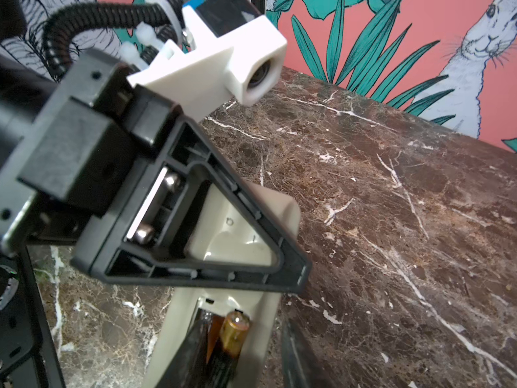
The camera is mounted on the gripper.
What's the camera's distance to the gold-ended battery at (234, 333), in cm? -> roughly 9.3 cm
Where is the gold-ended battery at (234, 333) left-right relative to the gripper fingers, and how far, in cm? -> left by 0.2 cm
